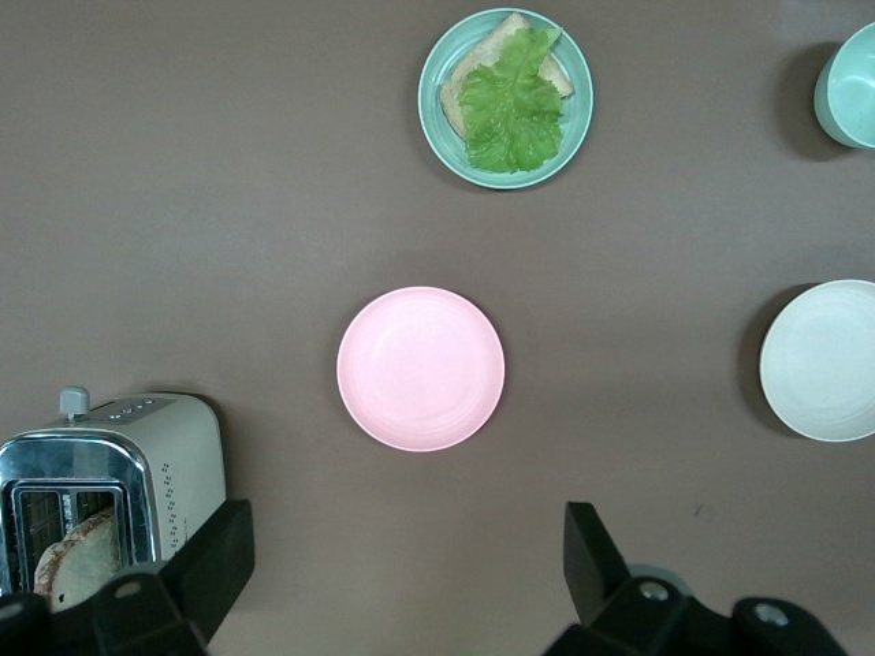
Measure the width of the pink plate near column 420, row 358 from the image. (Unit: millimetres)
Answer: I'd estimate 199 mm.
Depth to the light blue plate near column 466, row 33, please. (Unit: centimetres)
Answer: 59.0 cm.
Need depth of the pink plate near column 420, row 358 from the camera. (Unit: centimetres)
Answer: 64.9 cm or so.
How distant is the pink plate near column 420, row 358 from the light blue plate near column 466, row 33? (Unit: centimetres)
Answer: Close to 37.6 cm.
